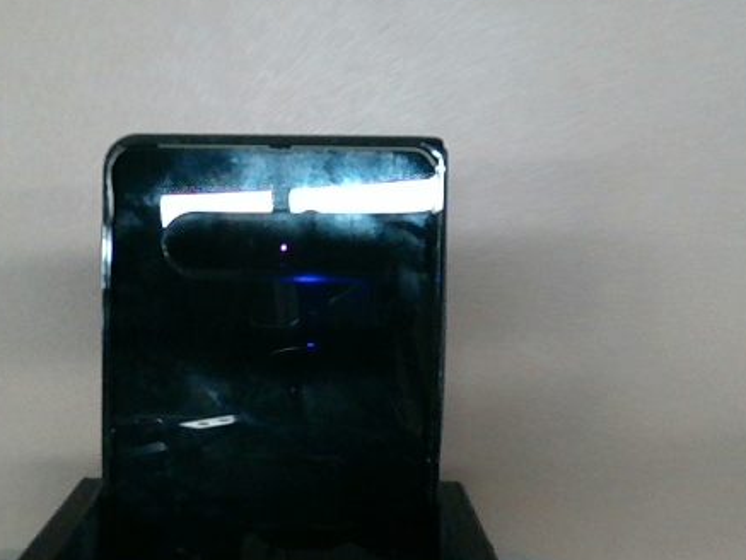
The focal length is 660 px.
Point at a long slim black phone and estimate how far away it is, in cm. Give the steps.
Position in the image: (275, 265)
Edges: (104, 396), (441, 396)
Size in the image = 441 − 104 = 337 px
Physical size ≈ 6.8 cm
Distance from the camera = focal length × physical size / size in the image = 660 × 6.8 / 337 = 13.3 cm
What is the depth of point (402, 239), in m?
0.13
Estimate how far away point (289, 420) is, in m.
0.13
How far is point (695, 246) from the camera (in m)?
0.18
